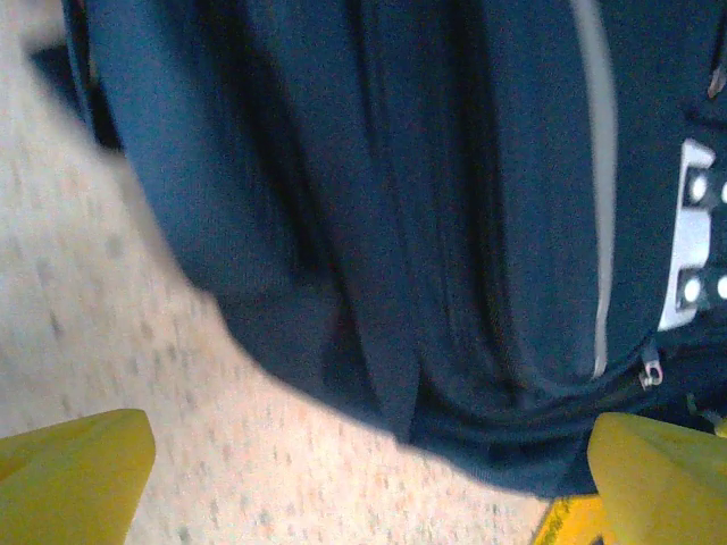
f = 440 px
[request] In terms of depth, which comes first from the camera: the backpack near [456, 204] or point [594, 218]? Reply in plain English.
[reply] The backpack near [456, 204], I think.
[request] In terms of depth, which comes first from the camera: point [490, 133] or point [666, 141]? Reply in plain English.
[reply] Point [490, 133], I think.
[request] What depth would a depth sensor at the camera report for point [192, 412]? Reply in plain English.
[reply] Estimated at 145 millimeters.
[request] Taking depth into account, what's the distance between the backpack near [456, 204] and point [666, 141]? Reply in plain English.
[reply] Straight line: 146 millimeters.
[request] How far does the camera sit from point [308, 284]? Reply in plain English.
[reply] I'd say 134 millimeters.
